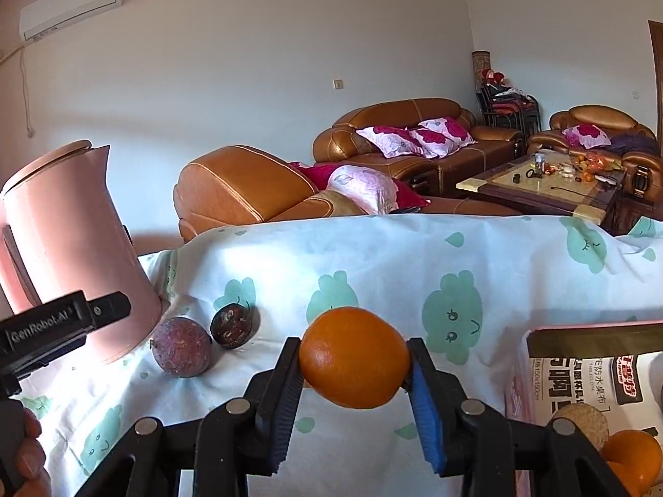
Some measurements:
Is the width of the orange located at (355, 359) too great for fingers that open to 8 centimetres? No
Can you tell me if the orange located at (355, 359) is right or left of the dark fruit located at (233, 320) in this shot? Right
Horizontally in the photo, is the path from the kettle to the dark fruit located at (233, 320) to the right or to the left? Right
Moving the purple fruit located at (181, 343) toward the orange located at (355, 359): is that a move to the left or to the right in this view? Right
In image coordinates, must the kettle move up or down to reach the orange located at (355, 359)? Down
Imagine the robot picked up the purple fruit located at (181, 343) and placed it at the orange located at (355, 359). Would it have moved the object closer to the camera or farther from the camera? Closer
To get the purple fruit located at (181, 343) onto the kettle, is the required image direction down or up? Up
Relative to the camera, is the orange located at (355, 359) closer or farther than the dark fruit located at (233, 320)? Closer
